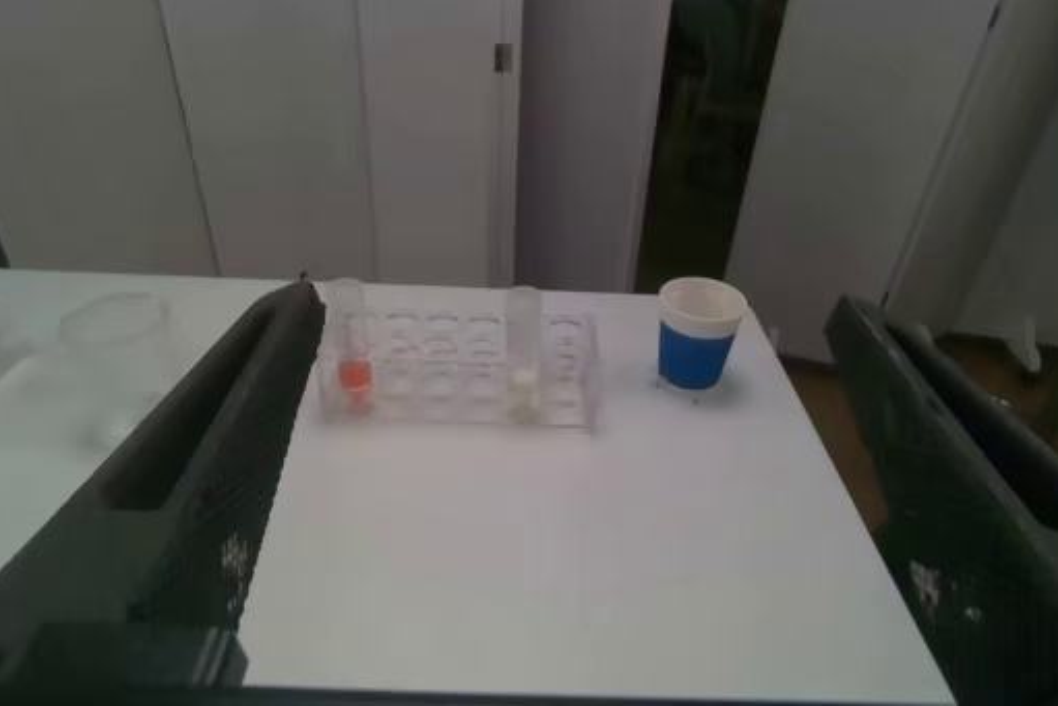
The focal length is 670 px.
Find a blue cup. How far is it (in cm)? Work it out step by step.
Position in the image: (704, 305)
Edge pixels: (702, 278), (702, 390)
Apparent size = 390 - 278 = 112 px
Real size ≈ 10.3 cm
Depth = focal length * real size / apparent size = 670 * 10.3 / 112 = 61.6 cm
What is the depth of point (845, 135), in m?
1.480
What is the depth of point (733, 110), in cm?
270.0
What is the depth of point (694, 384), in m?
0.620
